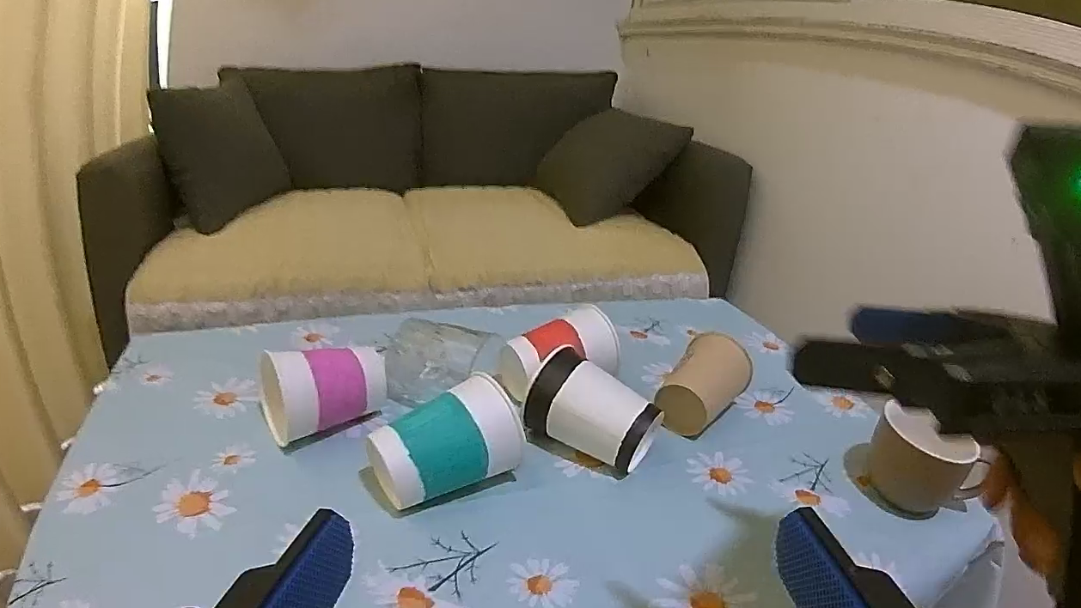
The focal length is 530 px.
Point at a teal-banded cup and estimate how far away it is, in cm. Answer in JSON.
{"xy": [461, 437], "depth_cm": 32.3}
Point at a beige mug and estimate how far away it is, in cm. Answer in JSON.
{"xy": [919, 468], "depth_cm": 34.2}
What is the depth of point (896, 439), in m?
0.358
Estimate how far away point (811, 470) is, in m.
0.417
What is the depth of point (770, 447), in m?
0.440
